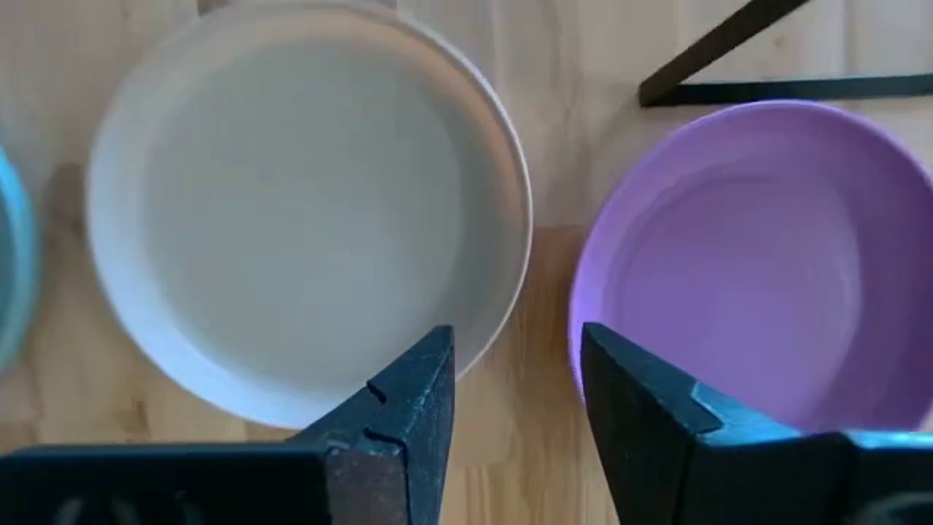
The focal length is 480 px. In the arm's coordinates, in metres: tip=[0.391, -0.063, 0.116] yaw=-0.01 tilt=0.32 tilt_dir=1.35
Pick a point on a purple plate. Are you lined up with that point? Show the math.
Purple plate: pixel (758, 248)
Where the gripper would land: (480, 290)
Offset right in the image ~ 0.141 m
Offset up in the image ~ 0.019 m
Image right, in the arm's axes = (cos(yaw), sin(yaw)) = (cos(-0.01), sin(-0.01)) = (1.000, -0.010)
Image up, in the arm's axes = (-sin(yaw), cos(yaw)) = (0.010, 1.000)
Move = offset right * image right + offset up * image up = 0.141 * (1.000, -0.010) + 0.019 * (0.010, 1.000) = (0.141, 0.018) m
New position = tip + move = (0.391, -0.063) + (0.141, 0.018) = (0.532, -0.045) m
Length of the move = sqrt(0.141**2 + 0.018**2) = 0.142 m
Lined up (within 0.02 m)? 0.142 >= 0.02, so no
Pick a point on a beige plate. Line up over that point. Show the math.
Beige plate: pixel (306, 204)
Where the gripper would land: (480, 290)
Offset right in the image ~ -0.081 m
Offset up in the image ~ 0.040 m
Image right, in the arm's axes = (cos(yaw), sin(yaw)) = (cos(-0.01), sin(-0.01)) = (1.000, -0.010)
Image up, in the arm's axes = (-sin(yaw), cos(yaw)) = (0.010, 1.000)
Move = offset right * image right + offset up * image up = -0.081 * (1.000, -0.010) + 0.040 * (0.010, 1.000) = (-0.081, 0.041) m
New position = tip + move = (0.391, -0.063) + (-0.081, 0.041) = (0.310, -0.022) m
Length of the move = sqrt((-0.081)**2 + 0.041**2) = 0.091 m
Lined up before the move (within 0.02 m)? 0.091 >= 0.02, so no
